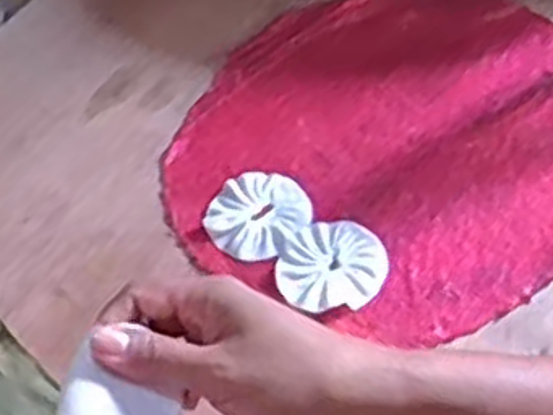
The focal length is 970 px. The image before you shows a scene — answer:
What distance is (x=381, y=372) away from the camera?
1.448 ft

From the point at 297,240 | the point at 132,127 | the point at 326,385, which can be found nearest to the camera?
the point at 326,385

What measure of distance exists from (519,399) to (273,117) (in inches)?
14.93

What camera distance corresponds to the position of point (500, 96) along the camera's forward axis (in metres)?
0.75

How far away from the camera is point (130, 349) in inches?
17.47

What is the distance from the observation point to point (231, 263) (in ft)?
2.25

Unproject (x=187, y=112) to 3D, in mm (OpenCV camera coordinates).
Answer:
(-71, -77, 787)

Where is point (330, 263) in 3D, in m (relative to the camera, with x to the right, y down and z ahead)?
(0.037, 0.038, 0.676)

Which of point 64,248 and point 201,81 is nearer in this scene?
point 64,248

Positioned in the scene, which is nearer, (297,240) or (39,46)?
(297,240)

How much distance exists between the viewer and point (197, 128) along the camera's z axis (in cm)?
77.4

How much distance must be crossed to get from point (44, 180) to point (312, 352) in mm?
366

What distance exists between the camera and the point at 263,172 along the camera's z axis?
0.73 metres

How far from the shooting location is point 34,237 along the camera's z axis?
0.72 meters

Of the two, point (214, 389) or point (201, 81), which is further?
point (201, 81)

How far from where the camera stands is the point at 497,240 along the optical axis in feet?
2.22

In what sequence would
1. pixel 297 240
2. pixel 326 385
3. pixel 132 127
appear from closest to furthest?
1. pixel 326 385
2. pixel 297 240
3. pixel 132 127

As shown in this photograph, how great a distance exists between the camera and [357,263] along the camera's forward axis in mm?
675

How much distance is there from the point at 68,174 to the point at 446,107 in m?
0.29

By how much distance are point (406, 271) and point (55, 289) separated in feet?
0.79

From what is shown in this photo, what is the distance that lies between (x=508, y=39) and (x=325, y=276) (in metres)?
0.27

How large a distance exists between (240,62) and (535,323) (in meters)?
0.34

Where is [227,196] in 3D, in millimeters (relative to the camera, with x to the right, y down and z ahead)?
(-35, -8, 721)
